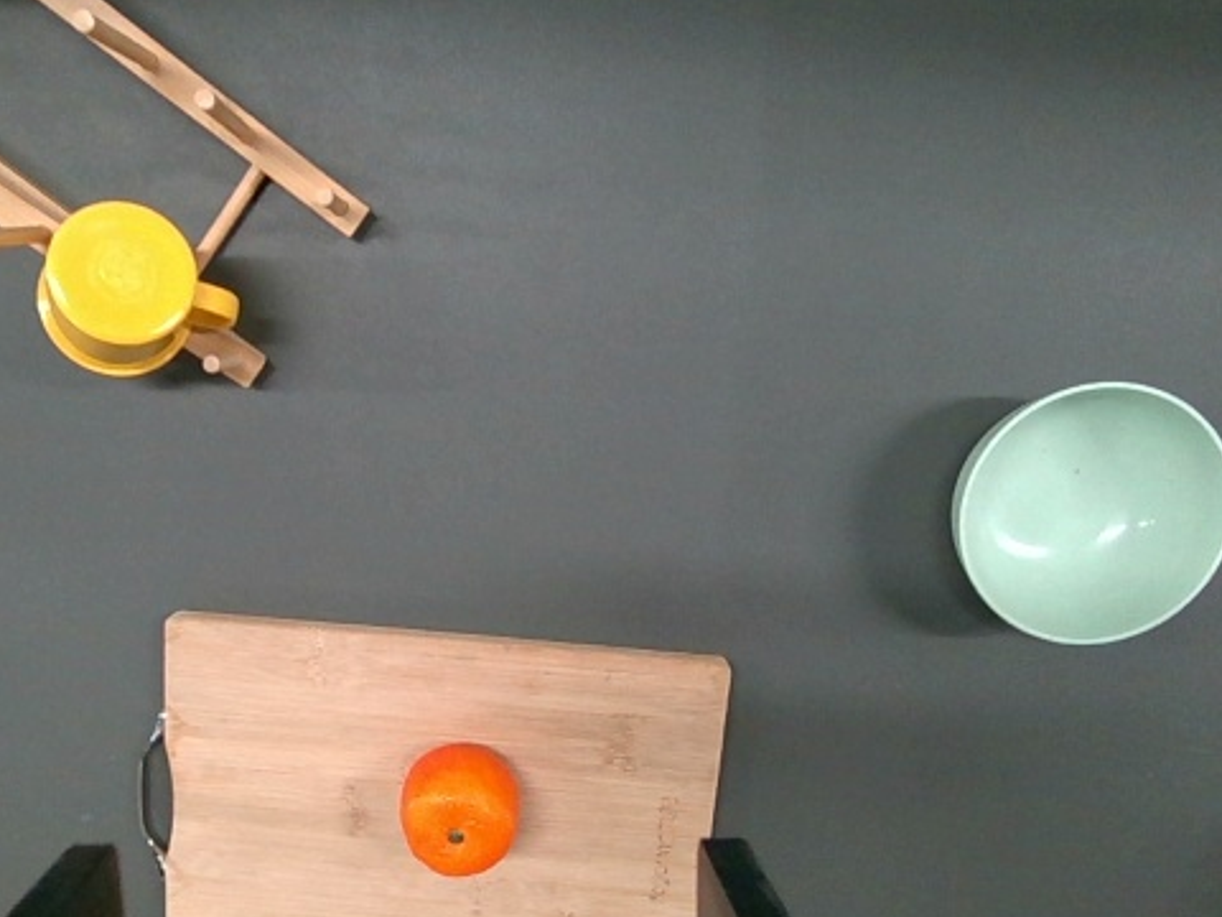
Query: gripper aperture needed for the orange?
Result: About 6.4 cm.
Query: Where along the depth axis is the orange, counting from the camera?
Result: About 53.4 cm.
